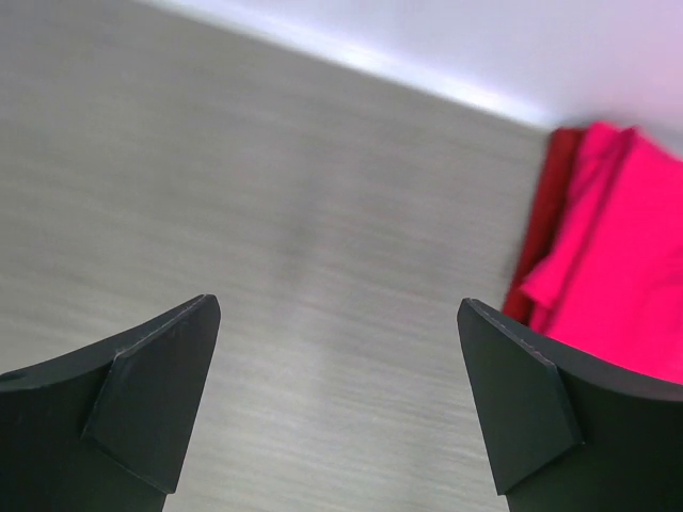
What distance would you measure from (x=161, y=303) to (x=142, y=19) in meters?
0.269

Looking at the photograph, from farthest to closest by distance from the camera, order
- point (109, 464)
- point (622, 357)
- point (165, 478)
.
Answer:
1. point (622, 357)
2. point (165, 478)
3. point (109, 464)

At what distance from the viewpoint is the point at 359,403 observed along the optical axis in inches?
14.94

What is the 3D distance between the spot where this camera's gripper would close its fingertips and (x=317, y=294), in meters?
0.237

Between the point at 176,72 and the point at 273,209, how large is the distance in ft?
0.526

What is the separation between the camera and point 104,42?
0.388 meters

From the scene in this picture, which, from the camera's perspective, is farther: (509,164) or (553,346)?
(509,164)

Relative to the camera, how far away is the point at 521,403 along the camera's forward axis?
0.097 m

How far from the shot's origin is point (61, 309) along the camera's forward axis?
1.197ft

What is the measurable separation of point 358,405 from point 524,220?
0.239 metres

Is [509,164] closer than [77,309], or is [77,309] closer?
[77,309]

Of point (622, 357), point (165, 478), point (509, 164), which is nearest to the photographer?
point (165, 478)

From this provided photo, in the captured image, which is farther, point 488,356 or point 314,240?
point 314,240

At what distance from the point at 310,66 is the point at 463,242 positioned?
0.226 meters

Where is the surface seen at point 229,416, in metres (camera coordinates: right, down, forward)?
(-0.100, 0.143, 0.369)

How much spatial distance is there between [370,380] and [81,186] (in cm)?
31.7

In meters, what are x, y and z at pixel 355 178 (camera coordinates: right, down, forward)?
(0.012, -0.073, 0.397)

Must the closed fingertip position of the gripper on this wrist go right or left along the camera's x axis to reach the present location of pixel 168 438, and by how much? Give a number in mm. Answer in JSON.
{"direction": "left", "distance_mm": 43}

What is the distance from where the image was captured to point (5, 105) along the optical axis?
37.5cm

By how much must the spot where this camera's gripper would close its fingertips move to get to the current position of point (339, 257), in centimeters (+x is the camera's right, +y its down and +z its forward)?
(0.0, -1.6, 24.0)

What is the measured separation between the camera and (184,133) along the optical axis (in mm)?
387

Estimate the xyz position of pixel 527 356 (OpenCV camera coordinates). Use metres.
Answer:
(0.041, 0.023, 0.093)

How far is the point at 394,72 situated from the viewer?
407mm

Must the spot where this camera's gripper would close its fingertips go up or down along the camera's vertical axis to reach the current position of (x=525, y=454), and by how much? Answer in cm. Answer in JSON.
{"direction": "down", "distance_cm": 2.8}

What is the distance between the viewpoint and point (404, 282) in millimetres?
393

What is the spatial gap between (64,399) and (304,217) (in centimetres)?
32.7

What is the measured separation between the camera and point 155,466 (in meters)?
0.102
